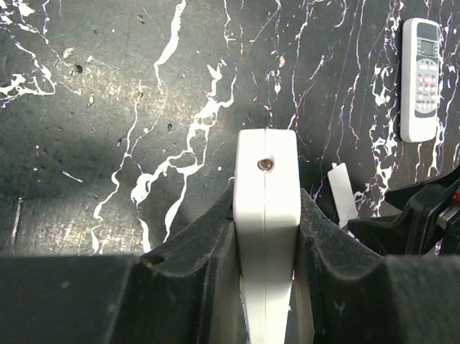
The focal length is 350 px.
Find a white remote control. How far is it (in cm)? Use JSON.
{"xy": [420, 95], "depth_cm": 38.5}
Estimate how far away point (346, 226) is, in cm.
35.2
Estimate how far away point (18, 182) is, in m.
0.192
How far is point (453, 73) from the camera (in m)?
0.456
